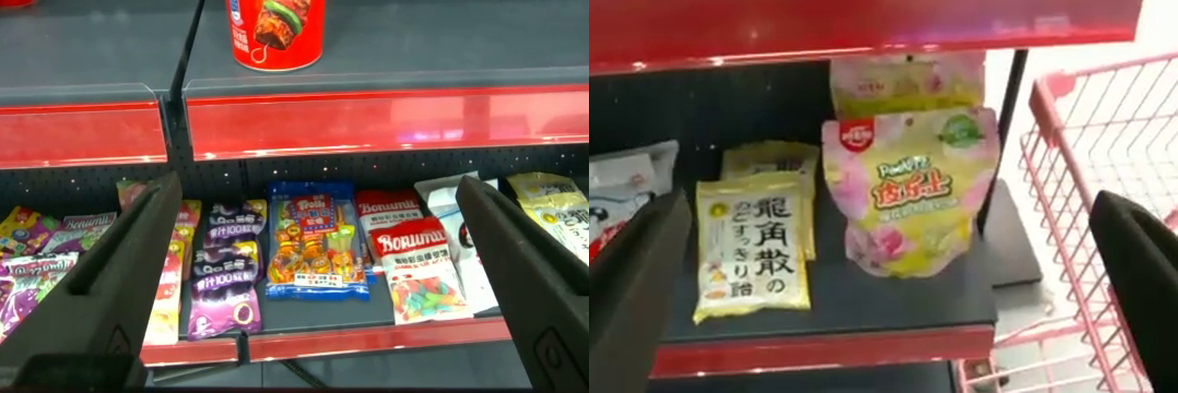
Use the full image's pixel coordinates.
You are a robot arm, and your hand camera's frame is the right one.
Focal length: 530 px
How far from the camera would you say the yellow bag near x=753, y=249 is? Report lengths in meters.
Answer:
0.625 meters
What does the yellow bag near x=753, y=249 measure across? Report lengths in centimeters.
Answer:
12.0 centimeters
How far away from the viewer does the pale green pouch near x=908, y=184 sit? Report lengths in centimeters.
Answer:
54.6 centimeters
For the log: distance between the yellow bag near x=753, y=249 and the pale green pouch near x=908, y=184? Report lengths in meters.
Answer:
0.205 meters
